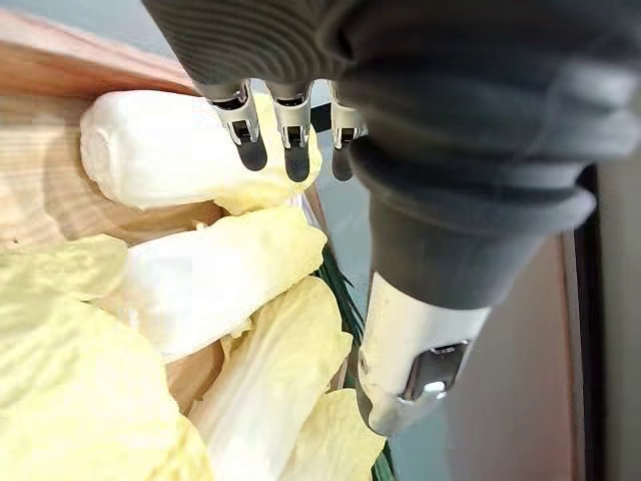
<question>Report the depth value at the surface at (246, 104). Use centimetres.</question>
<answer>I'd say 13.7 centimetres.</answer>
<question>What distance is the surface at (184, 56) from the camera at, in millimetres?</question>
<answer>Approximately 83 millimetres.</answer>
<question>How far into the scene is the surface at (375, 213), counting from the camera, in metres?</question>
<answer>Approximately 0.069 metres.</answer>
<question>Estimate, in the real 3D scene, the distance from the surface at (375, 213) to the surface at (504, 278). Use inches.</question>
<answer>Around 1.3 inches, point to point.</answer>
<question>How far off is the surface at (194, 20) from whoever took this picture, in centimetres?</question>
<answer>It's about 6.8 centimetres away.</answer>
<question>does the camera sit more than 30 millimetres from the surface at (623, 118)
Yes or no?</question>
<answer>yes</answer>
